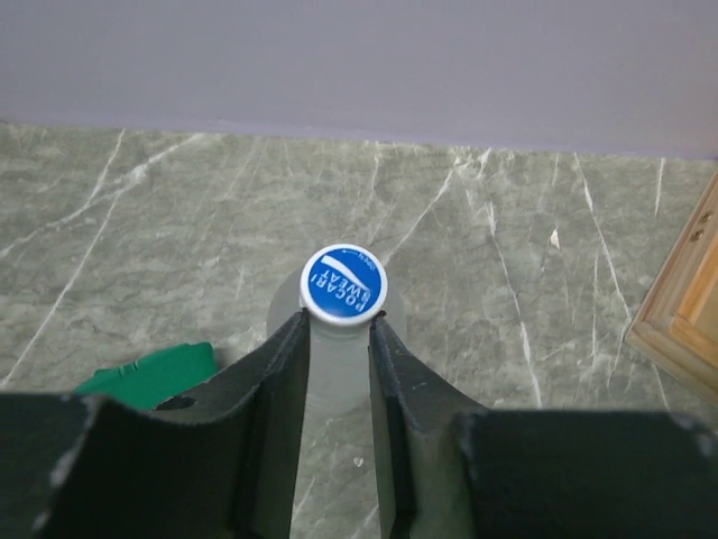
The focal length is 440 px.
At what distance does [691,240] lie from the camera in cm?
37.9

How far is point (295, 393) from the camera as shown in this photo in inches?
4.60

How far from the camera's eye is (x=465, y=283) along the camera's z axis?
373mm

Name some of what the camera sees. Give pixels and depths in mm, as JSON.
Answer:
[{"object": "blue Pocari Sweat cap", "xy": [342, 282], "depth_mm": 142}]

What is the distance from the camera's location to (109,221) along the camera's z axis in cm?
36.1

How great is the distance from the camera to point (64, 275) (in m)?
0.345

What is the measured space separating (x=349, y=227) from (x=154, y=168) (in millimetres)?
176

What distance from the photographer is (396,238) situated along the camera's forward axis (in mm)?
379

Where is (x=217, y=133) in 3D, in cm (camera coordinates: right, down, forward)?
(-12.7, -12.5, 39.4)

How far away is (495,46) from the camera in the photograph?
1.023ft

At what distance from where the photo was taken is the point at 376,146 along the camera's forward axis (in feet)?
1.326

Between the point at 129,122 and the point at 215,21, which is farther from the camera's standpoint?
the point at 129,122

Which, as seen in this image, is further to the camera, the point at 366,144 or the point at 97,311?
the point at 366,144

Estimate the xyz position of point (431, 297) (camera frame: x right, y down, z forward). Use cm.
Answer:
(6.2, 2.1, 36.7)

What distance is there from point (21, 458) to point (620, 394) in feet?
1.361

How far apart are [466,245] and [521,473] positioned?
1.196 feet

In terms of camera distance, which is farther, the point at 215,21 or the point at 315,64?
the point at 315,64

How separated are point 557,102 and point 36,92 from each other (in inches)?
16.94
